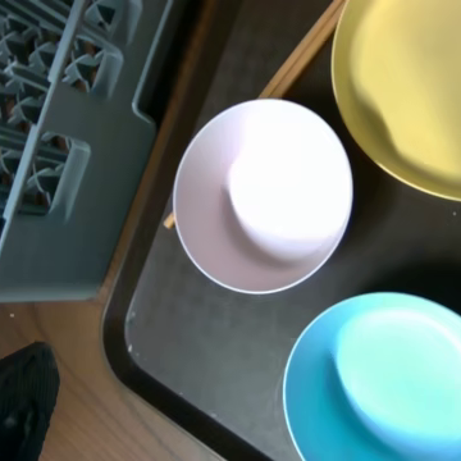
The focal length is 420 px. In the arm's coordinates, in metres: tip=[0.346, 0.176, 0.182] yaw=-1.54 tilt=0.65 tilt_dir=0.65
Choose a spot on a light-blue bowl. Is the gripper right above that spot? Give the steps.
Light-blue bowl: at (383, 350)
Spot straight below the gripper: (368, 313)
Error right in the image ≈ 0.004 m
Error up in the image ≈ -0.025 m
Image right, in the arm's axes = (cos(yaw), sin(yaw)) = (cos(-1.54), sin(-1.54)) = (0.031, -1.000)
Image up, in the arm's axes = (-sin(yaw), cos(yaw)) = (1.000, 0.031)
Move = error right * image right + error up * image up = 0.004 * (0.031, -1.000) + (-0.025) * (1.000, 0.031) = (-0.025, -0.005) m
Target = tip + move = (0.346, 0.176) + (-0.025, -0.005) = (0.321, 0.171) m
Distance to move = sqrt((-0.025)^2 + (-0.005)^2) = 0.025 m
Lined up (within 0.02 m)? 0.025 >= 0.02, so no
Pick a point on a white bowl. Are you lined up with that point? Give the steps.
White bowl: at (264, 191)
Spot straight below the gripper: (368, 313)
Error right in the image ≈ -0.077 m
Error up in the image ≈ 0.080 m
Image right, in the arm's axes = (cos(yaw), sin(yaw)) = (cos(-1.54), sin(-1.54)) = (0.031, -1.000)
Image up, in the arm's axes = (-sin(yaw), cos(yaw)) = (1.000, 0.031)
Move = error right * image right + error up * image up = -0.077 * (0.031, -1.000) + 0.080 * (1.000, 0.031) = (0.078, 0.079) m
Target = tip + move = (0.346, 0.176) + (0.078, 0.079) = (0.424, 0.255) m
Distance to move = sqrt(0.078^2 + 0.079^2) = 0.111 m
Lined up (within 0.02 m)? 0.111 >= 0.02, so no
